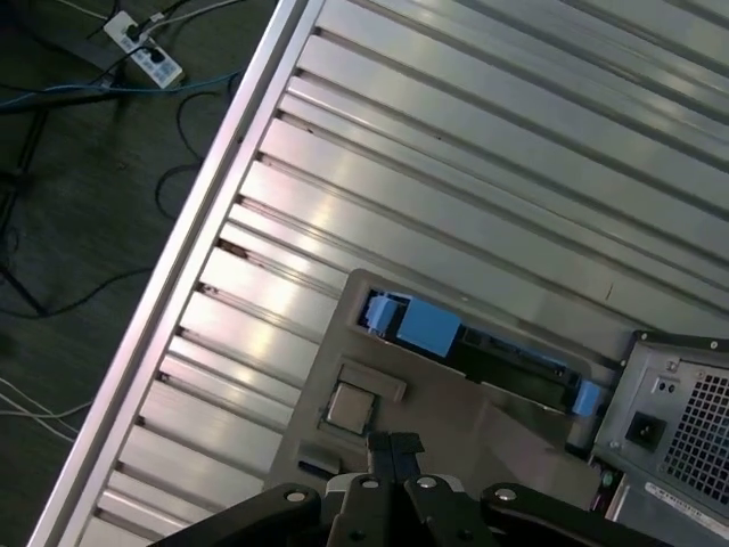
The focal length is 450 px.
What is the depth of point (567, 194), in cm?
38.9
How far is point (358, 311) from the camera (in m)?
0.332
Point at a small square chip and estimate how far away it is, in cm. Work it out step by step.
Pixel: (349, 407)
Opposite edges: (342, 427), (358, 388)
Size in the image = sqrt((358 - 342)**2 + (427 - 388)**2) = 42 px
Actual size ~ 3.2 cm
Distance from the camera = focal length * actual size / size in the image = 450 * 3.2 / 42 = 34.3 cm
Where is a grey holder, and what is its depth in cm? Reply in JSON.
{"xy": [456, 400], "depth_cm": 36.8}
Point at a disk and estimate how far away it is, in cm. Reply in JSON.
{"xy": [514, 361], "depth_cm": 22.4}
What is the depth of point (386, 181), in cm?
38.3
